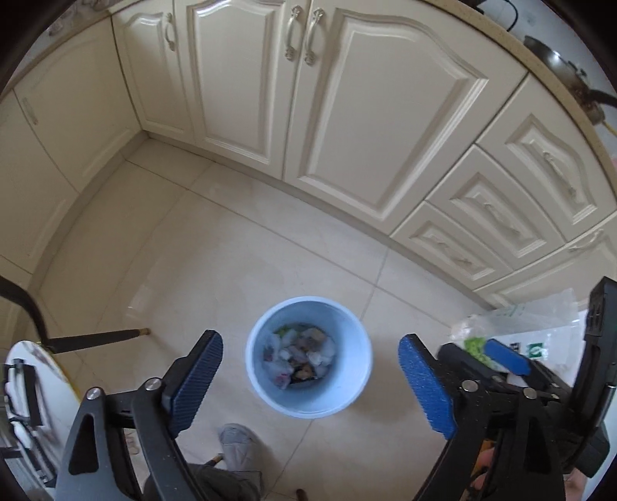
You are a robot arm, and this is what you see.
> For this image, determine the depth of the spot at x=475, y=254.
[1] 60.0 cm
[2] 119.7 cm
1
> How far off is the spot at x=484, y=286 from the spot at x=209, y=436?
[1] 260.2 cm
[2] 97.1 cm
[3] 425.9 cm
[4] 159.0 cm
2
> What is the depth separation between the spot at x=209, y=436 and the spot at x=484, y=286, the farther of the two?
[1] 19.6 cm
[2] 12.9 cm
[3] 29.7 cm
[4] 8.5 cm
2
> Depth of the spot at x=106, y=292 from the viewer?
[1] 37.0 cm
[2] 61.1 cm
2
